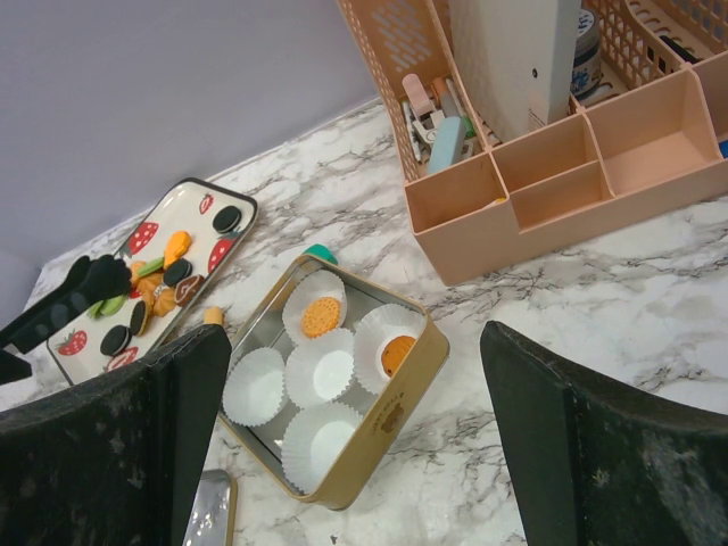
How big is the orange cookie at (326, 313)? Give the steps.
Real size ≈ 4.8 cm
Edges: (301, 326), (340, 306)
Apparent size = √((340 - 301)² + (326 - 306)²) = 44 px
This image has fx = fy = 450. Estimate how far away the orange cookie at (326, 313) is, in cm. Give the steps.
Distance from the camera = focal length × real size / apparent size = 450 × 4.8 / 44 = 49.1 cm
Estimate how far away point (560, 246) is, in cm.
40.6
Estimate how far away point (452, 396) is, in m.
0.381
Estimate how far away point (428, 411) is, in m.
0.384
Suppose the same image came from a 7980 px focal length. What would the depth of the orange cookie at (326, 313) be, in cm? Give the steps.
Distance from the camera = focal length × real size / apparent size = 7980 × 4.8 / 44 = 870.5 cm
